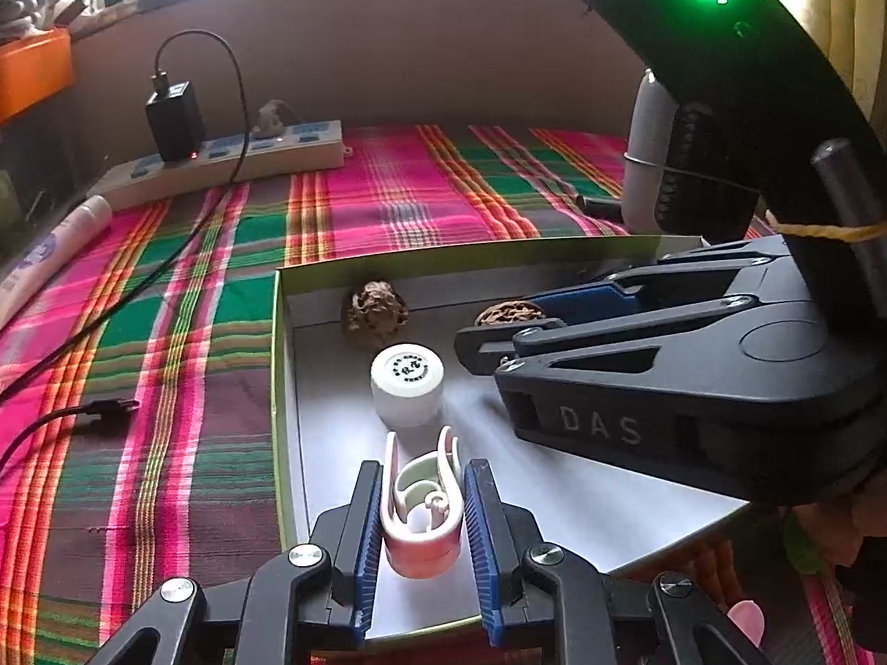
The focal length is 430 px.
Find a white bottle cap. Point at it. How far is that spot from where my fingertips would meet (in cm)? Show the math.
Where the fingertips would meet: at (422, 475), depth ≈ 13.1 cm
White bottle cap: at (406, 373), depth ≈ 15.4 cm
Forward = object depth - fingertip depth = 15.4 - 13.1 = 2.3 cm
Right of the fingertips ≈ -0.6 cm
Down from the fingertips ≈ -3.2 cm
Total distance = √(forward² + right² + down²) = √(2.3² + (-0.6)² + (-3.2)²) = 4.0 cm
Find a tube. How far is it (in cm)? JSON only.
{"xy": [90, 217], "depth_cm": 25.2}
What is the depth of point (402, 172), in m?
0.331
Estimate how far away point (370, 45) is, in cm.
39.2
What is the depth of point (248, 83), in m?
0.386
